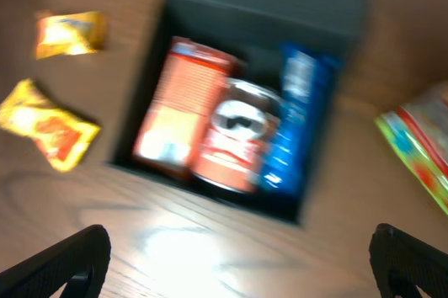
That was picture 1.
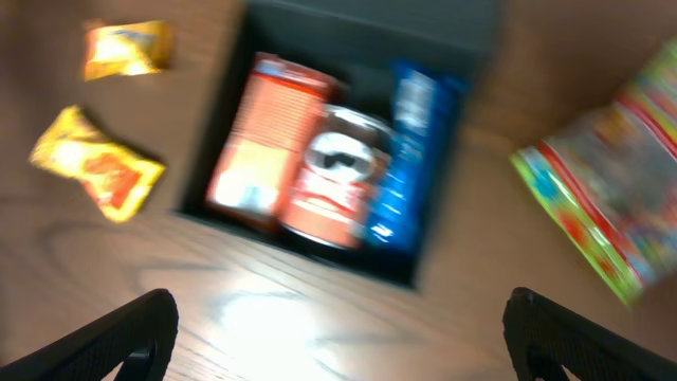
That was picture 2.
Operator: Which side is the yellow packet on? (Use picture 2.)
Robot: Left
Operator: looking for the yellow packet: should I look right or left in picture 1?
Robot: Left
